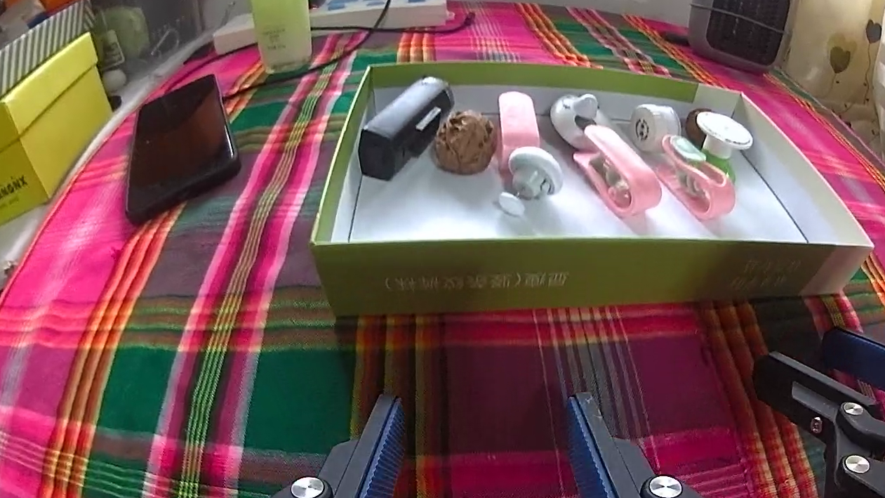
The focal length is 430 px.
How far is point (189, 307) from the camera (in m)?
0.15
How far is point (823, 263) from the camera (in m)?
0.15
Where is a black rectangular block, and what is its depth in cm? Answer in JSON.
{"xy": [408, 126], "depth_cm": 18.6}
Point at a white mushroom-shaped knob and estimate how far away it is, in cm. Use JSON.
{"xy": [532, 175], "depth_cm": 18.0}
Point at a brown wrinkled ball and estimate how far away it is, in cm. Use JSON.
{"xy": [465, 142], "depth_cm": 18.4}
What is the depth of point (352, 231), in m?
0.17
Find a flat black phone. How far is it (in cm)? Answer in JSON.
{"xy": [180, 147], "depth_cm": 20.8}
